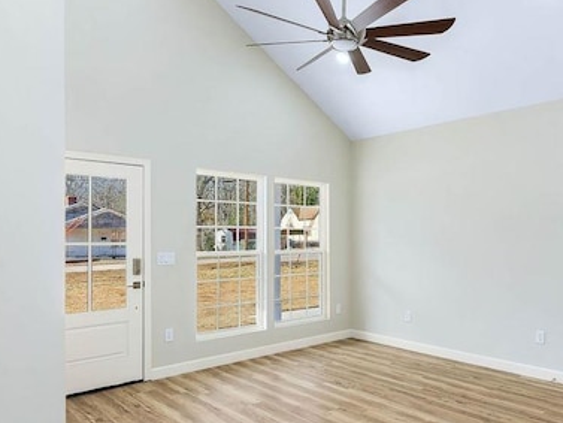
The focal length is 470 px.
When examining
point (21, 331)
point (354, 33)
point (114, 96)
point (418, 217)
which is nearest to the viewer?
point (21, 331)

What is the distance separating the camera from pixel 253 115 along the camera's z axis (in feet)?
18.6

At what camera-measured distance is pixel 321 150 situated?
6.30 metres

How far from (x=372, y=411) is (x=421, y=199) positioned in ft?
9.24

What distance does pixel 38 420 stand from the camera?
2.50 meters

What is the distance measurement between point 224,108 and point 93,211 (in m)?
1.77

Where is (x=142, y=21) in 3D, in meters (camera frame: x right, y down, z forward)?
(-1.31, -1.83, 4.94)

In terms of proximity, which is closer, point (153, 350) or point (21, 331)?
point (21, 331)

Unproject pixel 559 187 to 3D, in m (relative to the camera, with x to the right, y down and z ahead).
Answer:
(2.72, -0.24, 4.31)

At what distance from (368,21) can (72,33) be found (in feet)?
8.97

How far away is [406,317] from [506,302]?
4.53 ft

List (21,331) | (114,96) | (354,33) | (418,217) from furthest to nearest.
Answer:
(418,217), (114,96), (354,33), (21,331)

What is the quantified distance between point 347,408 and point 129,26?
4.06 m

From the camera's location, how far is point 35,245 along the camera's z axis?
8.32ft

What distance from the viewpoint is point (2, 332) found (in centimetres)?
244

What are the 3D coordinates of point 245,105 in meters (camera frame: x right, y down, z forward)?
(-0.38, -1.21, 5.62)

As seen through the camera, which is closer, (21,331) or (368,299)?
(21,331)

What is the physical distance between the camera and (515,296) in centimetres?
459

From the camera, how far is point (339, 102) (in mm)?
5986

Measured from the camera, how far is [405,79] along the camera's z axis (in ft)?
16.6

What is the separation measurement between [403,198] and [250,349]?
2636mm

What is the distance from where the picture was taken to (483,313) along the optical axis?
487 cm

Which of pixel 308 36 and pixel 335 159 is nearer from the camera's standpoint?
pixel 308 36
